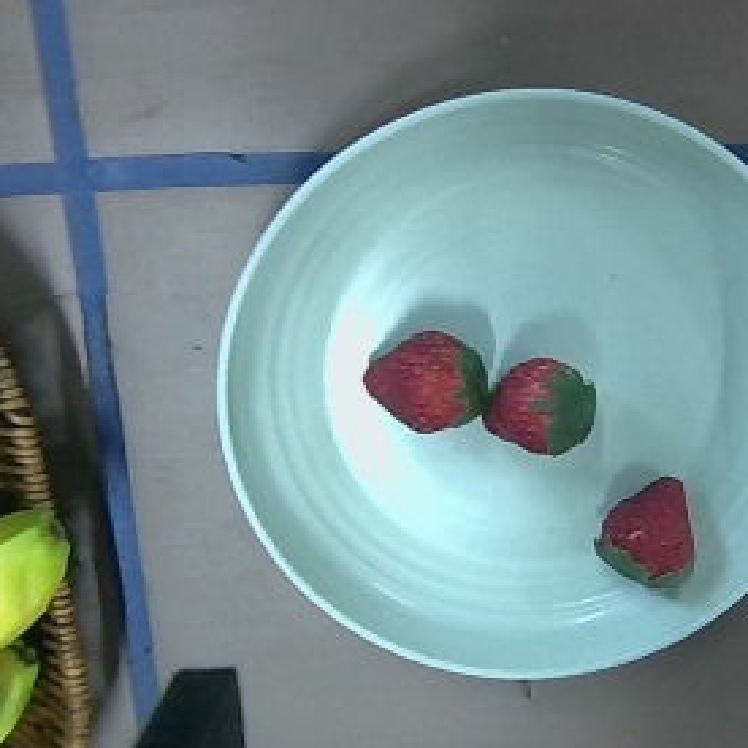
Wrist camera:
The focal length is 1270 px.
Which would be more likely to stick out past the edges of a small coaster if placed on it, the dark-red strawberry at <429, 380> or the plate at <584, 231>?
the plate
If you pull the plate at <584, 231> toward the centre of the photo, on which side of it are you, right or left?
left
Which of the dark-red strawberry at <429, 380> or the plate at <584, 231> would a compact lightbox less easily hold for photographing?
the plate
